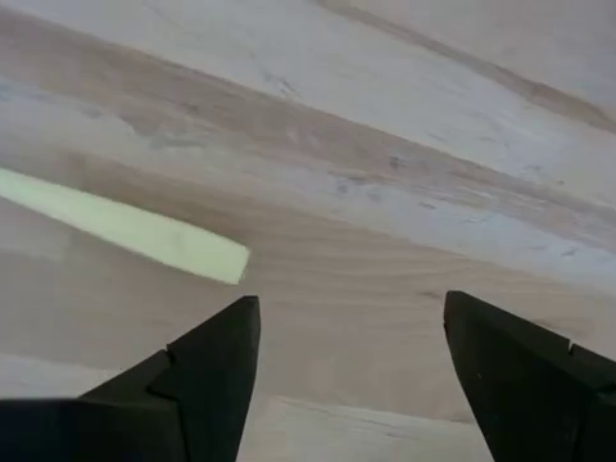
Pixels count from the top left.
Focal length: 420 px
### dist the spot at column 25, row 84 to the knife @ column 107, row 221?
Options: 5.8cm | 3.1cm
5.8cm

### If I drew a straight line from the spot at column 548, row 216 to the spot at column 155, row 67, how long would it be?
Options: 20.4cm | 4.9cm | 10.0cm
20.4cm

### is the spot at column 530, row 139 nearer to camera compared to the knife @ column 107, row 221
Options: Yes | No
No

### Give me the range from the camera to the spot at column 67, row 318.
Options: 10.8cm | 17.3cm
17.3cm

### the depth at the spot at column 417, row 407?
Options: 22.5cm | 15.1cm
22.5cm

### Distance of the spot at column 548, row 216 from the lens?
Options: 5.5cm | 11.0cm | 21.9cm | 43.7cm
21.9cm

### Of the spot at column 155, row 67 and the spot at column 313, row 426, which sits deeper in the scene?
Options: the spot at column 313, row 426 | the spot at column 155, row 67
the spot at column 313, row 426

